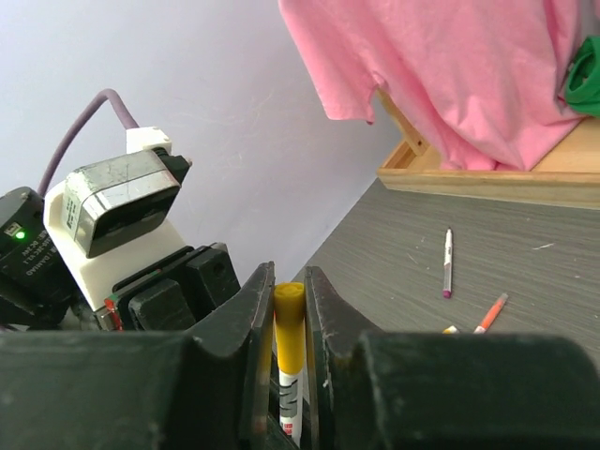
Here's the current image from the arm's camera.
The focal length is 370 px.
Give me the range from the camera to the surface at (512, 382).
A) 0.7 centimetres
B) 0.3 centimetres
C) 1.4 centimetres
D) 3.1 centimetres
D
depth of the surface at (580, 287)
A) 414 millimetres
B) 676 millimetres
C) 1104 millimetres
A
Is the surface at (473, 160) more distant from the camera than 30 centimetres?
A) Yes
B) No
A
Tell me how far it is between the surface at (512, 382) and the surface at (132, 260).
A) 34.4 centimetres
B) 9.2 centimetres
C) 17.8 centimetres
C
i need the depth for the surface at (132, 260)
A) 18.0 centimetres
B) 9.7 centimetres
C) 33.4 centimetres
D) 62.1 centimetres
A
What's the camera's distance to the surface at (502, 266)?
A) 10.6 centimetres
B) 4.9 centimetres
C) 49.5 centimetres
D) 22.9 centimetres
C
